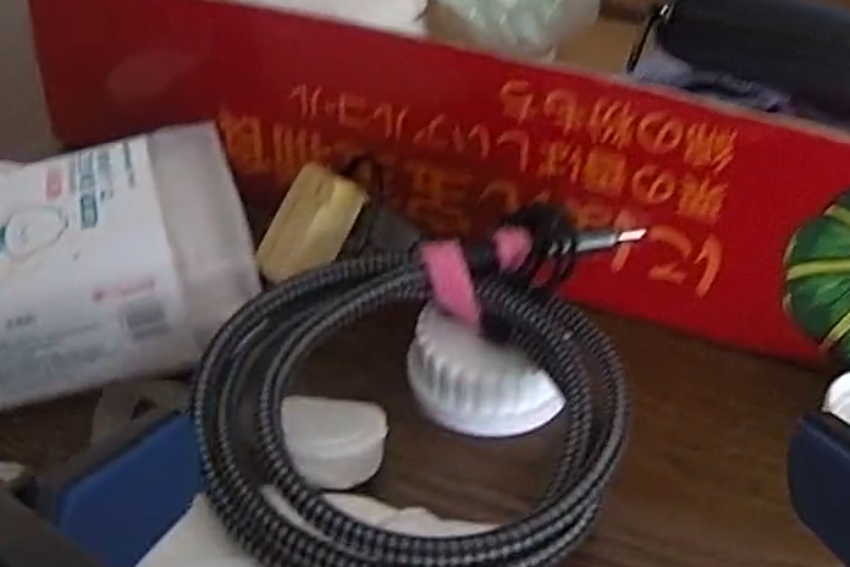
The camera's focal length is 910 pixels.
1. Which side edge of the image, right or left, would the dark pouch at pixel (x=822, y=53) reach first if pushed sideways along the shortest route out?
Right.
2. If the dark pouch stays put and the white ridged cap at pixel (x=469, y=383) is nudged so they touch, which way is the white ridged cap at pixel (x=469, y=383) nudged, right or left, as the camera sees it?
Right.
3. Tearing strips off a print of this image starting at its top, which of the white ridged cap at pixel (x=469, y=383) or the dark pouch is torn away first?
The dark pouch.
